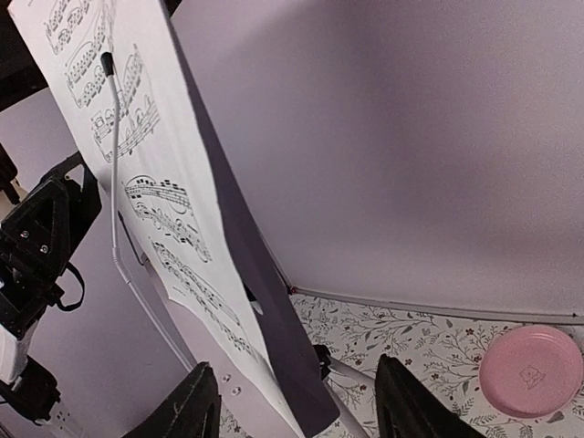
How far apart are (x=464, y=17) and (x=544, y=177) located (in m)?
0.277

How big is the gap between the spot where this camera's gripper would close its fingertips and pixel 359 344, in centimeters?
66.4

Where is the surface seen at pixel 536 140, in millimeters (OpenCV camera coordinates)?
(371, -118, 366)

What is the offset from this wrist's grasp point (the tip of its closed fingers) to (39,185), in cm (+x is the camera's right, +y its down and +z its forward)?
(-18.1, -7.4, 7.5)

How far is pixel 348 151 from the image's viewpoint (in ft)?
2.039

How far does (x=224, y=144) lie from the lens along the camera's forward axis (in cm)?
88.4

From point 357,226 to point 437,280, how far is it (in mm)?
227

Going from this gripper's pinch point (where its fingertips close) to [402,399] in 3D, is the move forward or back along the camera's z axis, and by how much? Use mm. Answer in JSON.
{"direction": "back", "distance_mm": 21}

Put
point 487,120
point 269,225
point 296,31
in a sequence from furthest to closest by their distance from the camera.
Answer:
point 269,225 → point 296,31 → point 487,120

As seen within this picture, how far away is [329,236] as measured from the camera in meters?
0.801

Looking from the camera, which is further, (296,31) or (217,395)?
(296,31)

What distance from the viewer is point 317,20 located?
49.7 cm

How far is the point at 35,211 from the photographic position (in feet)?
0.605

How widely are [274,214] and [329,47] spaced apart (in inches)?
20.27

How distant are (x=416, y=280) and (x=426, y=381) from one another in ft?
0.805

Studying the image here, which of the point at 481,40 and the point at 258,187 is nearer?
the point at 481,40

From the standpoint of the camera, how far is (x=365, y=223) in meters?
0.696

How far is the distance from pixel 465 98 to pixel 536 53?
139mm

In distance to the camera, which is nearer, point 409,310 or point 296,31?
point 296,31

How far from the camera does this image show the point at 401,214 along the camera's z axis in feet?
2.026

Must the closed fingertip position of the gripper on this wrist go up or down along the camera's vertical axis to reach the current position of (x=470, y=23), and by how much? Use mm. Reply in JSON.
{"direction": "up", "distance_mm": 335}

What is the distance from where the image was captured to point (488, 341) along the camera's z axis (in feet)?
1.654

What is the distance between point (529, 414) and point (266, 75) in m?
0.836

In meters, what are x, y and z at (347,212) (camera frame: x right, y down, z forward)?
(0.125, -0.011, 0.718)

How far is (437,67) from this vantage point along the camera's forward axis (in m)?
0.416

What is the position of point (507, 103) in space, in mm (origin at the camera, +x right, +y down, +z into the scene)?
(323, -171, 371)

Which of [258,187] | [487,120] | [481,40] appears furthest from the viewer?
[258,187]
